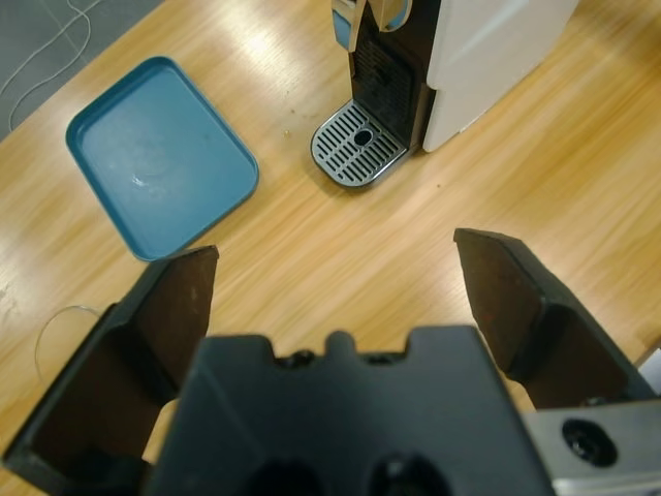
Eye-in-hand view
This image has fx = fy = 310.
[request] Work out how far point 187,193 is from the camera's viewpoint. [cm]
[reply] Point 187,193 has a depth from the camera of 35.1 centimeters.
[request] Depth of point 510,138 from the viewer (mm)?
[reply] Seen from the camera, point 510,138 lies at a depth of 319 millimeters.
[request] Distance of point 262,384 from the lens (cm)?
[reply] In camera coordinates, point 262,384 has a depth of 5.1 centimeters.
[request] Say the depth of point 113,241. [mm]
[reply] Along the camera's viewing axis, point 113,241 is 352 millimeters out.
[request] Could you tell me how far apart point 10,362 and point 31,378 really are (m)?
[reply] A straight line from point 10,362 to point 31,378 would be 0.037 meters long.
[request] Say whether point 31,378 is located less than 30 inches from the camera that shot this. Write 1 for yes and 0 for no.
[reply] 1
